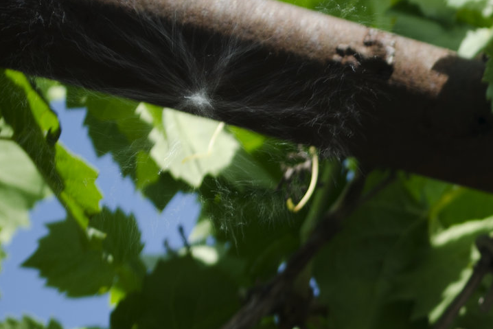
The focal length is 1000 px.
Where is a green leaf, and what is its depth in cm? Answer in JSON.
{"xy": [369, 260], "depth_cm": 58.4}
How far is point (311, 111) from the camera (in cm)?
41.4
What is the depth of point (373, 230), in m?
0.587
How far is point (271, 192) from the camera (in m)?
0.462
